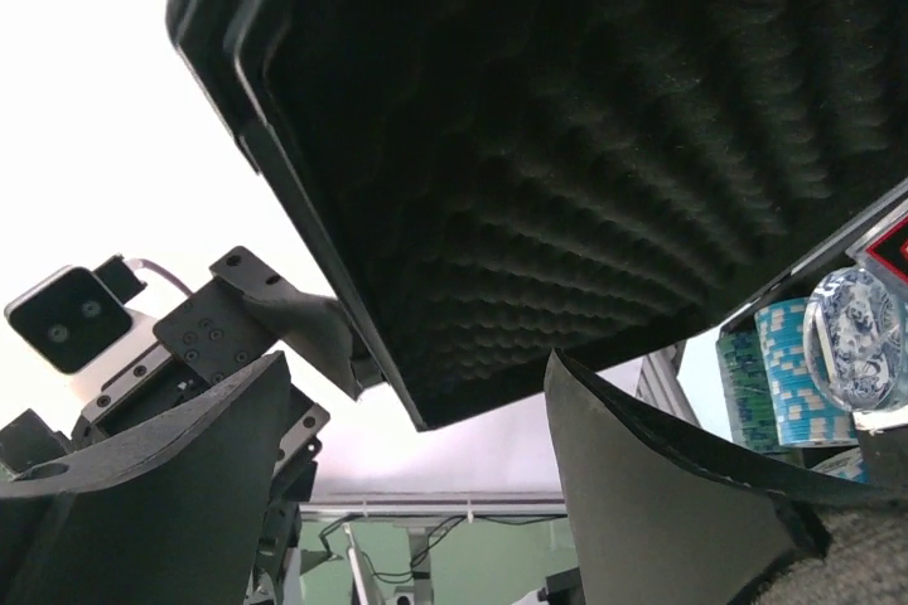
Distance from the claw tips to the lid @ (559, 170) is estimated at 81 mm.
